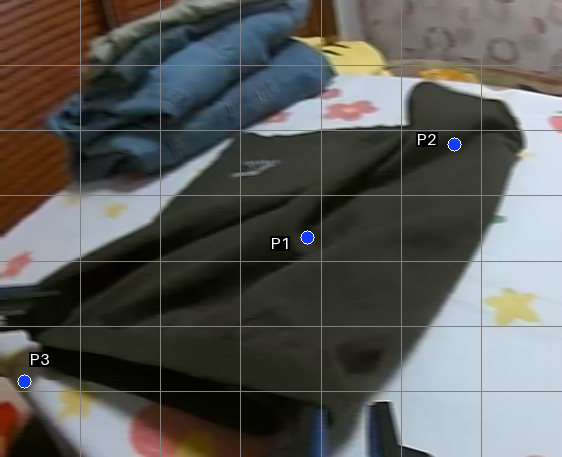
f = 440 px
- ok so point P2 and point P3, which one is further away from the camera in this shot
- point P2
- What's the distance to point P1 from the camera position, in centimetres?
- roughly 22.1 centimetres
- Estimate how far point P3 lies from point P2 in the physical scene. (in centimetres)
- roughly 27.7 centimetres
